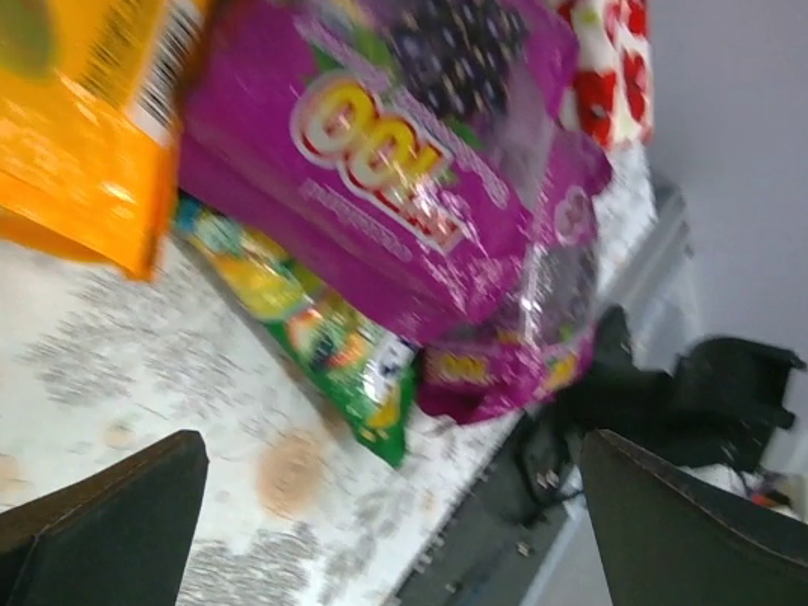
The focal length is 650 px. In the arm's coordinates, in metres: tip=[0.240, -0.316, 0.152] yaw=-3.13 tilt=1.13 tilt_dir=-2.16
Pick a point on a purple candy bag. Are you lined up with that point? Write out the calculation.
Purple candy bag: pixel (376, 94)
Where the gripper would land, going straight down: (108, 397)
Error right in the picture ≈ 0.043 m
Error up in the picture ≈ 0.101 m
Picture right, in the arm's axes = (cos(yaw), sin(yaw)) = (cos(-3.13), sin(-3.13)) = (-1.000, -0.012)
Picture up, in the arm's axes = (-sin(yaw), cos(yaw)) = (0.012, -1.000)
Move = error right × picture right + error up × picture up = 0.043 × (-1.000, -0.012) + 0.101 × (0.012, -1.000) = (-0.042, -0.102) m
Target = tip + move = (0.240, -0.316) + (-0.042, -0.102) = (0.198, -0.418) m
Distance to move = √((-0.042)² + (-0.102)²) = 0.110 m
Lined up (within 0.02 m)? 0.110 ≥ 0.02, so no
